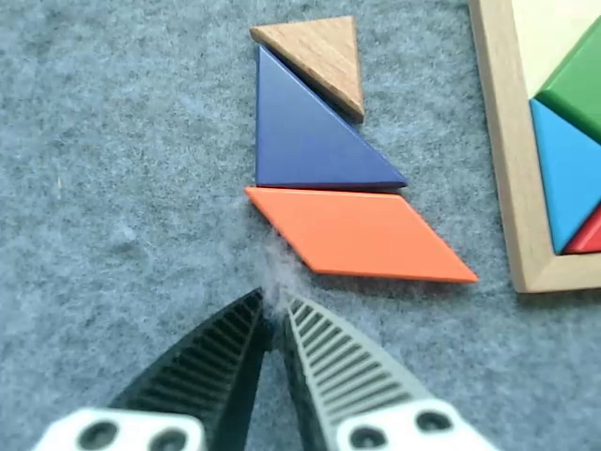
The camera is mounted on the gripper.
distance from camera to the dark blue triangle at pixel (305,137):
13.0cm.
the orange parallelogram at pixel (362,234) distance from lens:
12.5cm.
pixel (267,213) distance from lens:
12.8cm.
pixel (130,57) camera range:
14.6cm.
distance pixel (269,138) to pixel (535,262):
8.6cm.
